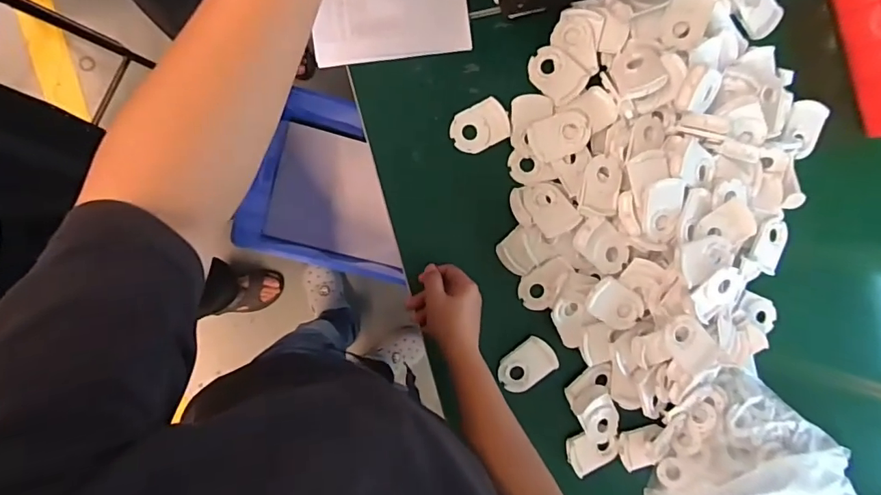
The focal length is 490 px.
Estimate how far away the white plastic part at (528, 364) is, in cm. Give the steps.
Edge pixels: (501, 383), (551, 347)
Real size ≈ 8.7 cm
Size in the image = sqrt((551 - 501)^2 + (383 - 347)^2) = 62 px
Depth = focal length * real size / size in the image = 490 * 8.7 / 62 = 68.8 cm
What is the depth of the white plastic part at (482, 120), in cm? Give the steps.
Edge pixels: (453, 141), (507, 113)
Real size ≈ 8.4 cm
Size in the image = sqrt((507 - 453)^2 + (141 - 113)^2) = 61 px
Depth = focal length * real size / size in the image = 490 * 8.4 / 61 = 67.5 cm
